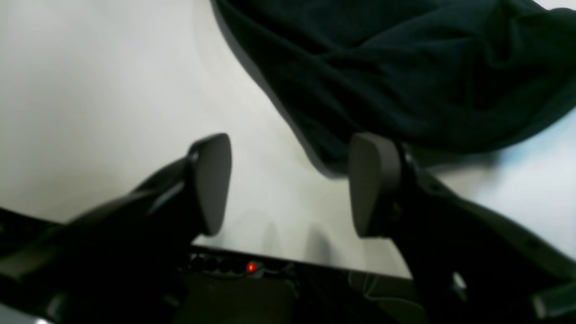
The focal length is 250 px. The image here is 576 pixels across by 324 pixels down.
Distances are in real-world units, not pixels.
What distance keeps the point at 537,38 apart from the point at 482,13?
0.04m

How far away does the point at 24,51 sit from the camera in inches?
6.13

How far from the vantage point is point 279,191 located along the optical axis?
0.16 m

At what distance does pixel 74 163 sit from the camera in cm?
14.6

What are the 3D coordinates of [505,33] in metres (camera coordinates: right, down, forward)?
(0.153, -0.094, 0.173)

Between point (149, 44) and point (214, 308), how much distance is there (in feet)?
2.74

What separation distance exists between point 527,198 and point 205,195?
0.22 metres

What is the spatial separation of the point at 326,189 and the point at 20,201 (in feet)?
0.60

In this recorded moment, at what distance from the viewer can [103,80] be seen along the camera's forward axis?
0.16m

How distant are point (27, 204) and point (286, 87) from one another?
16.7 centimetres

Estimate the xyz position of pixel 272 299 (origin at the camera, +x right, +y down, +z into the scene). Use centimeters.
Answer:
(-6.7, 44.3, 80.4)

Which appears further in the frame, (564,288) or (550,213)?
(550,213)

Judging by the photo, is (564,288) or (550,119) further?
(550,119)

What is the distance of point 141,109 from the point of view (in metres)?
0.16

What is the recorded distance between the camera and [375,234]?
90 millimetres

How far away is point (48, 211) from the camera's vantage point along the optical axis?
0.457 feet

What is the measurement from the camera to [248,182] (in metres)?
0.16

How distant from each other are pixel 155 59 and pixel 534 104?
0.850 ft

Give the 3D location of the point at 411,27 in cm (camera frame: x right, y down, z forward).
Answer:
(8.0, -9.4, 16.5)

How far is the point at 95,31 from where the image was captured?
164 millimetres
